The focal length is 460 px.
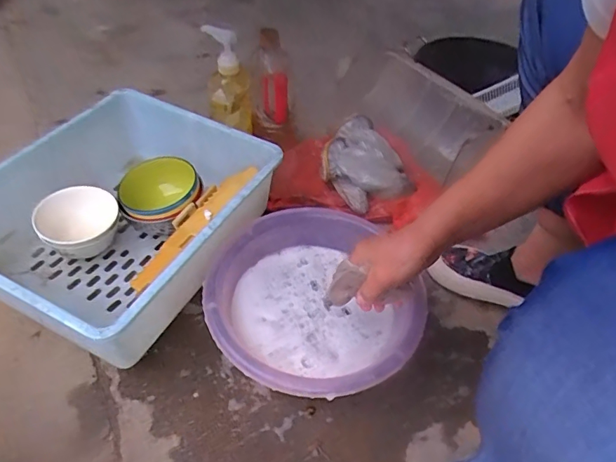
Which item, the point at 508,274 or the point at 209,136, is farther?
the point at 209,136

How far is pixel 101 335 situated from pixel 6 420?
0.766ft

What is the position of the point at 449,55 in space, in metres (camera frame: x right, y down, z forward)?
(0.333, -0.414, 1.086)

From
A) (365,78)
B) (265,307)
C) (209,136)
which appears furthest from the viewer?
(365,78)

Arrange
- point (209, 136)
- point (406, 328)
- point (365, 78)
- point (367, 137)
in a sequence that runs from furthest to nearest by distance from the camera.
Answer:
point (365, 78)
point (367, 137)
point (209, 136)
point (406, 328)

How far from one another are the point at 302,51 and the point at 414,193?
0.479m

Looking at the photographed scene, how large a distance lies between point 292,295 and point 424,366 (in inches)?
8.54

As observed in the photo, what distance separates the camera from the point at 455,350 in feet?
2.261

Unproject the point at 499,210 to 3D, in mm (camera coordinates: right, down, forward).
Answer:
(194, -21, 468)

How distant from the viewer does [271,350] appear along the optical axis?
0.622m

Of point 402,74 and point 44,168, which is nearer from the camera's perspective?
point 44,168

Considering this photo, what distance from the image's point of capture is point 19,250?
27.40 inches

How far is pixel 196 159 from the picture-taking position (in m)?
0.833

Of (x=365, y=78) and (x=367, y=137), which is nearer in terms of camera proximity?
(x=367, y=137)

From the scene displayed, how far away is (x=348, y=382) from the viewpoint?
53.4cm

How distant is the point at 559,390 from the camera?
0.559 ft

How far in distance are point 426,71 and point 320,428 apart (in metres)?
0.798

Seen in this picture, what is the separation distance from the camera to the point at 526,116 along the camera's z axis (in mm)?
432

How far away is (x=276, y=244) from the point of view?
0.726 meters

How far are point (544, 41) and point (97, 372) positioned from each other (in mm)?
672

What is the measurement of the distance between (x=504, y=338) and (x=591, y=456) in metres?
0.060

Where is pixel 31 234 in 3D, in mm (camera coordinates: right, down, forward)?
(-427, 5, 711)

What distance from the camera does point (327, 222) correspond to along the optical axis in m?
0.732
